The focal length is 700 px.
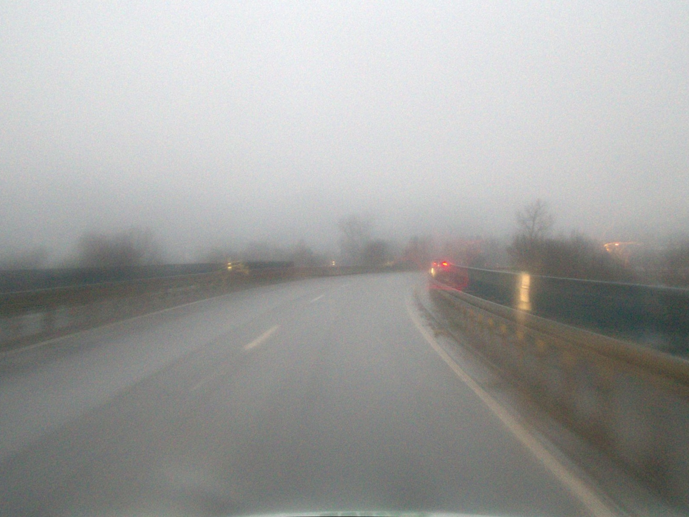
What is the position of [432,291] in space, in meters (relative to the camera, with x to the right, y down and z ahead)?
(3.64, 1.29, 28.93)

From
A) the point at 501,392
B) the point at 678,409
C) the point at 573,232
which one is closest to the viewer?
the point at 678,409

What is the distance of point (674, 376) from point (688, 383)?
325 mm

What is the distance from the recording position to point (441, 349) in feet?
39.8

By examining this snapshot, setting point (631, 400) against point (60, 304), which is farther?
point (60, 304)

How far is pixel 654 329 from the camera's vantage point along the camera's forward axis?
350 inches

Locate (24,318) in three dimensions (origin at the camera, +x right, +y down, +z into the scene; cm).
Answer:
(-614, 110, 1328)

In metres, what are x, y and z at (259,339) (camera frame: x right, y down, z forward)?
(-1.55, 1.41, 12.69)

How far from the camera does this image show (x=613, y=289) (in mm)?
10284

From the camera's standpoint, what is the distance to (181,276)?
27394 mm

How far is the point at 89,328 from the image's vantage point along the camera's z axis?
1402 centimetres

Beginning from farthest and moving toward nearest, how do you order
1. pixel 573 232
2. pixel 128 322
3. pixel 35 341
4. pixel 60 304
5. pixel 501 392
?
pixel 128 322, pixel 60 304, pixel 35 341, pixel 573 232, pixel 501 392

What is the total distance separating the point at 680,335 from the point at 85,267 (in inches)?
590

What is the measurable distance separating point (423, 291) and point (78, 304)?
52.8ft

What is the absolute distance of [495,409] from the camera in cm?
786

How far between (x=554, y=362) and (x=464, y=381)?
1.73 meters

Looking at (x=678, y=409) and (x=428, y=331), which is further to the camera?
(x=428, y=331)

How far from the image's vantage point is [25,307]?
41.7 ft

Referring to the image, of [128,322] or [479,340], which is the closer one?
[479,340]

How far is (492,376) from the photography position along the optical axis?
357 inches

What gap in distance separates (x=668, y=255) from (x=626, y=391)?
35773mm

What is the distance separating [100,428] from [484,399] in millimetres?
4181

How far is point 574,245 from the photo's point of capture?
1040 centimetres
